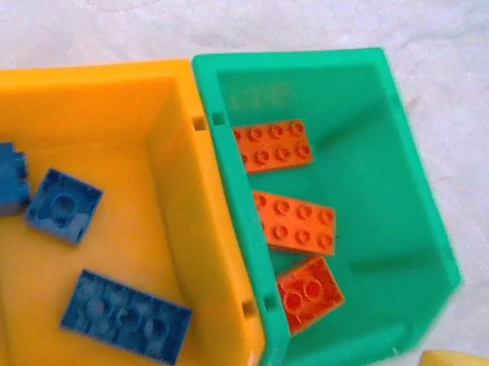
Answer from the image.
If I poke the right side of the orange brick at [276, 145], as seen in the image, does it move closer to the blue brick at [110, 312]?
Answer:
yes
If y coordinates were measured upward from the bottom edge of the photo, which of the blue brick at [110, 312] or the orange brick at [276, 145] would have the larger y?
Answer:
the orange brick
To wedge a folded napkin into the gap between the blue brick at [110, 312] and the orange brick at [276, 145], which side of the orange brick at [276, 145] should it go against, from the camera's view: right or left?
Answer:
left
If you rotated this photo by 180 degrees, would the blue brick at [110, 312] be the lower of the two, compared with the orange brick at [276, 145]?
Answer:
no
